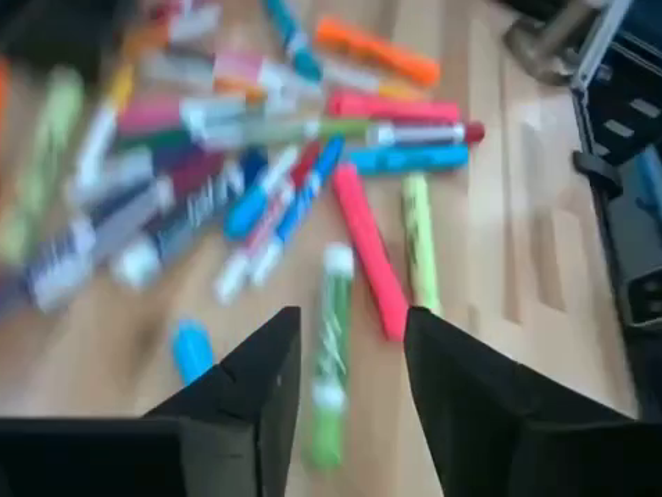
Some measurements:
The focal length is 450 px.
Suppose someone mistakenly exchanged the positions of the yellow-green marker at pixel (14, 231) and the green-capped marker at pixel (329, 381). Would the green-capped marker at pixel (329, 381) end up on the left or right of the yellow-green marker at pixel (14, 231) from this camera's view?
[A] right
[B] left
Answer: B
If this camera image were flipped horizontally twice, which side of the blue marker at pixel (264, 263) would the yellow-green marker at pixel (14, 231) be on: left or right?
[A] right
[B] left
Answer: B
